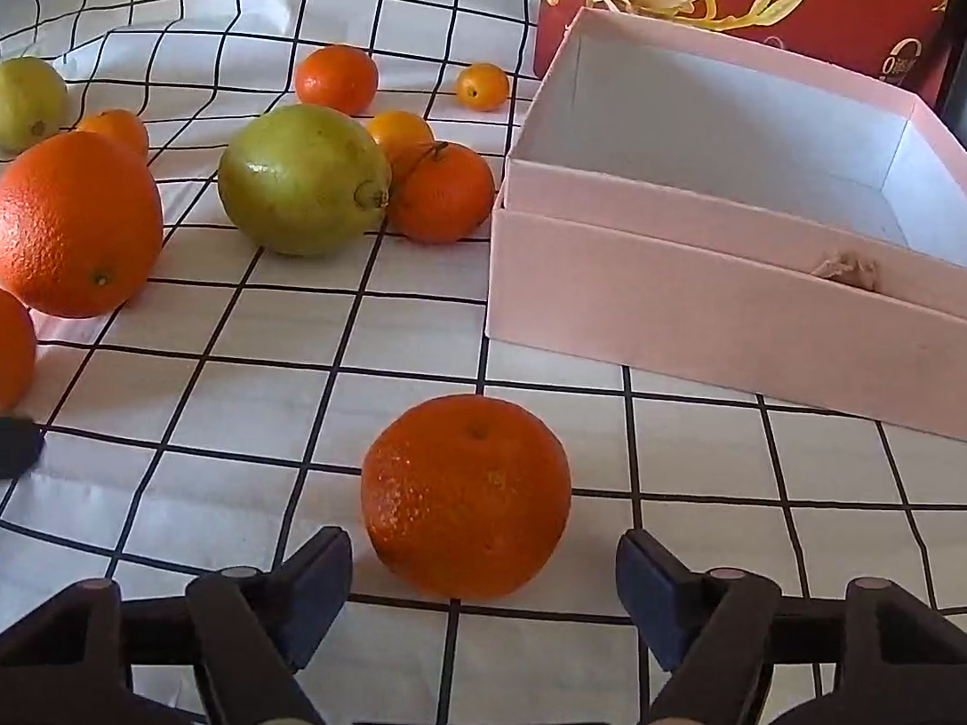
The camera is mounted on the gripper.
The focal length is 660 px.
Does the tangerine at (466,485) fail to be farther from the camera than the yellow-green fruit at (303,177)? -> yes
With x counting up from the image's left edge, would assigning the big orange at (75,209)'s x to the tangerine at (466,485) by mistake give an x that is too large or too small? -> too small
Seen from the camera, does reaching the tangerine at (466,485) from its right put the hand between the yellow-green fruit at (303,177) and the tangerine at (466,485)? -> no
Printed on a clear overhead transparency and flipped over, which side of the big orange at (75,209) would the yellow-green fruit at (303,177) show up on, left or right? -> left
